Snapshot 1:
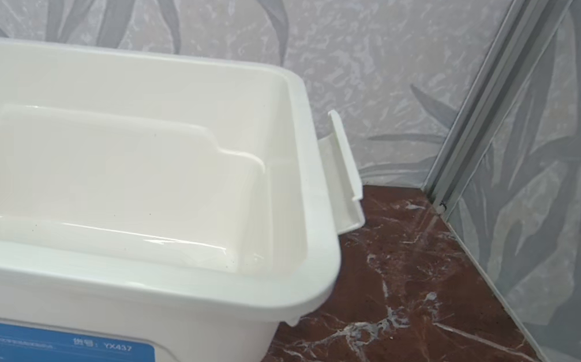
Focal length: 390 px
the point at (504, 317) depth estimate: 42 cm
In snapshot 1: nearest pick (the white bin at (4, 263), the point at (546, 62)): the white bin at (4, 263)
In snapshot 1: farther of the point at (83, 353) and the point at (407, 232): the point at (407, 232)
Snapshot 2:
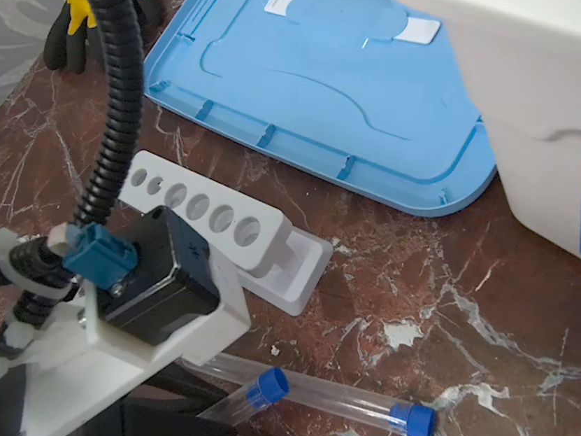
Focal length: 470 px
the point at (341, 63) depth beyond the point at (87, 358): 18 cm
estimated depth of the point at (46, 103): 54 cm
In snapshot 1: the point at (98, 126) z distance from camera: 33 cm
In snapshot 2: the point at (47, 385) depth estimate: 18 cm
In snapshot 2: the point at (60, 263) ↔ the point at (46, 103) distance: 45 cm
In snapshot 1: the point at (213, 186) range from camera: 36 cm
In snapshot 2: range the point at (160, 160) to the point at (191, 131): 9 cm
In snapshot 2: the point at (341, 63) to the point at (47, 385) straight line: 27 cm
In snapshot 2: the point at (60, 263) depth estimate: 15 cm
